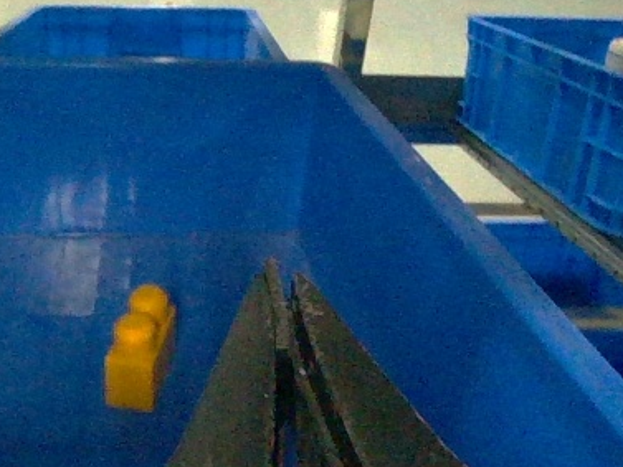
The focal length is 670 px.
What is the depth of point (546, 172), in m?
0.800
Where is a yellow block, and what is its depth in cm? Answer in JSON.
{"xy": [144, 334], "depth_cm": 41.7}
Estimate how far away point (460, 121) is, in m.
1.058
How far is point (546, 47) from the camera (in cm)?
79.3
